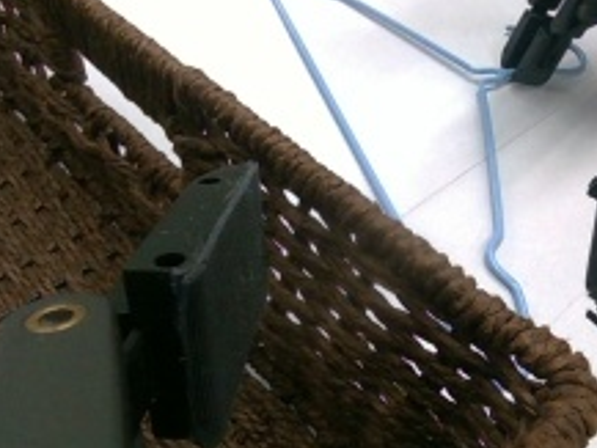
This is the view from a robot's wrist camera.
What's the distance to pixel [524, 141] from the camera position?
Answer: 35 centimetres
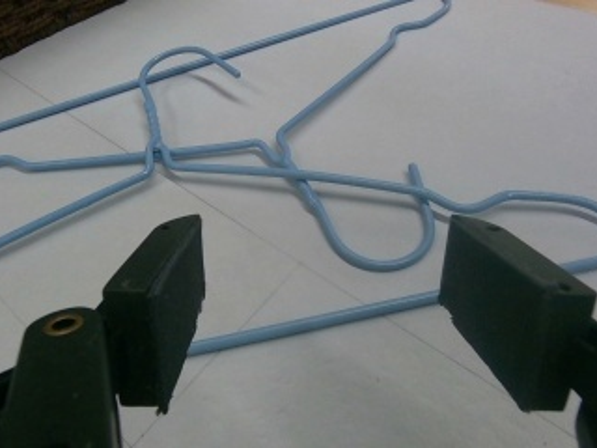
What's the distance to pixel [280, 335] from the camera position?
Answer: 16 centimetres
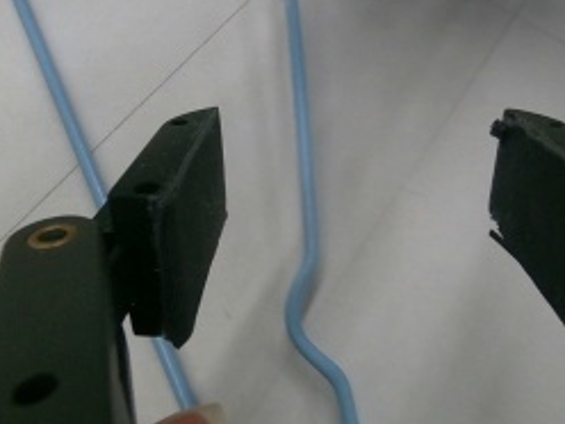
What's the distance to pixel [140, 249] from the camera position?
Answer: 8 centimetres
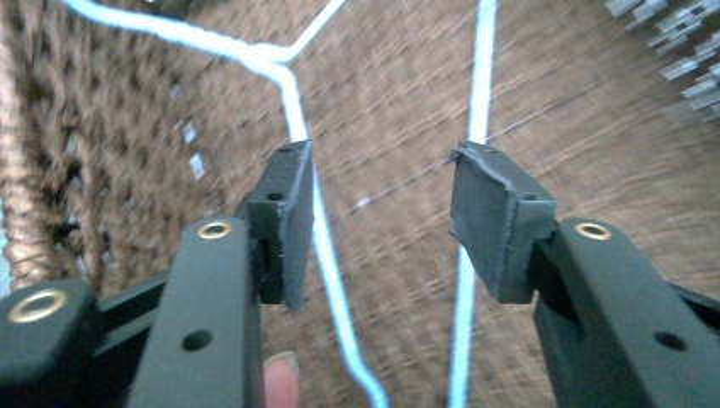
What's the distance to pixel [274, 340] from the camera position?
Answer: 18 centimetres
